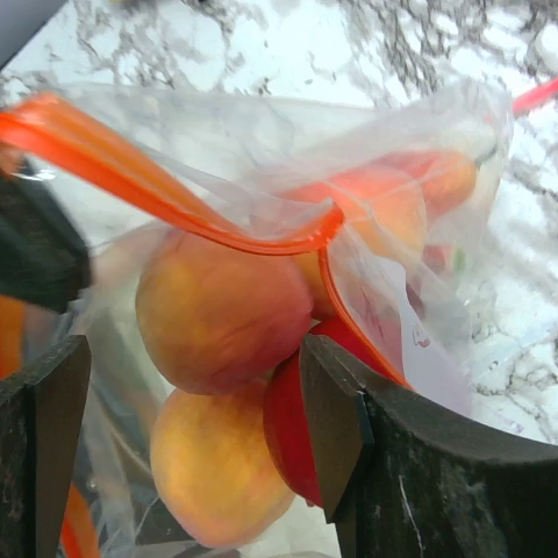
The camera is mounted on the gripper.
* **the wrinkled orange-red round fruit seen at column 223, row 491 distance from fingertips:** 9 centimetres
